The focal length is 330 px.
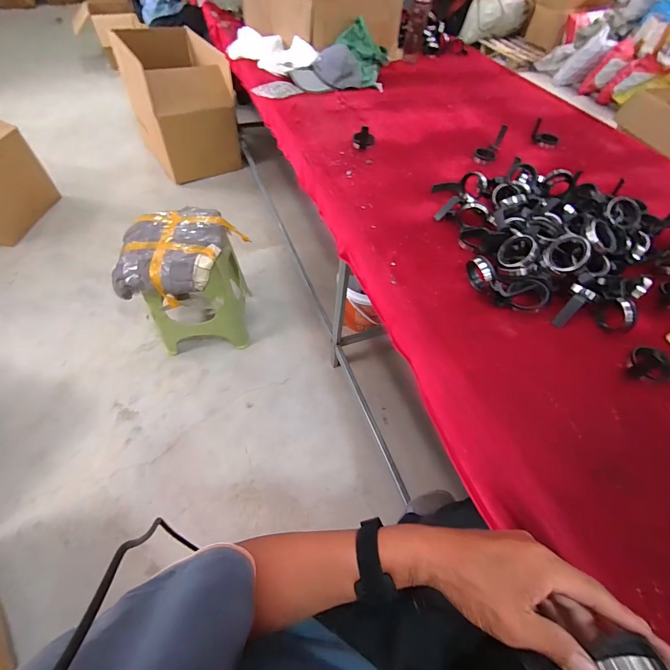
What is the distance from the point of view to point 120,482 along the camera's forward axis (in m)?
1.024

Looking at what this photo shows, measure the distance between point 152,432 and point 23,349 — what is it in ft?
2.223

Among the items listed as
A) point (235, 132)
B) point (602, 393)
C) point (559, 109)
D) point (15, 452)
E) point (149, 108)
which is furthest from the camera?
point (235, 132)

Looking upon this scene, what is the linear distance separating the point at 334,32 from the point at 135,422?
5.135ft

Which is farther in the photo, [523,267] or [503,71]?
[503,71]

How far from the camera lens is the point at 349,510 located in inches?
39.82

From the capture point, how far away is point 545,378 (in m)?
0.556

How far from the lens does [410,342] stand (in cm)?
65.1

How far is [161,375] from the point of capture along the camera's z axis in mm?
1234

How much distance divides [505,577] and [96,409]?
4.284ft

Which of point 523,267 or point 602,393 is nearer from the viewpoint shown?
point 602,393

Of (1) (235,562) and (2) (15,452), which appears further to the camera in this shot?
(2) (15,452)

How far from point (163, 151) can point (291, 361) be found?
55.73 inches

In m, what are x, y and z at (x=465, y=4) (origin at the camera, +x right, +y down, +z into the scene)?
(0.639, -1.618, 1.605)

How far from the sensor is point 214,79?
1.644 metres

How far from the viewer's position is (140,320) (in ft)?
4.420

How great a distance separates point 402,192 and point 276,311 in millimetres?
760

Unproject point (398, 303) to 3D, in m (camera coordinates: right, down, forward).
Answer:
(0.128, -0.064, 0.663)

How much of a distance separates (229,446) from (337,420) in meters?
0.377

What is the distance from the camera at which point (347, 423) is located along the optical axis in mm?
1156

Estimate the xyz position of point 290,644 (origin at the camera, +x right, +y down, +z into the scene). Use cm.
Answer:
(-4.3, 30.2, 32.0)

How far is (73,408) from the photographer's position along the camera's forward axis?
3.722 ft

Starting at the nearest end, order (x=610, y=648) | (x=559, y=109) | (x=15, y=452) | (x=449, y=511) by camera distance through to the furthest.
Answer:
(x=610, y=648), (x=449, y=511), (x=15, y=452), (x=559, y=109)
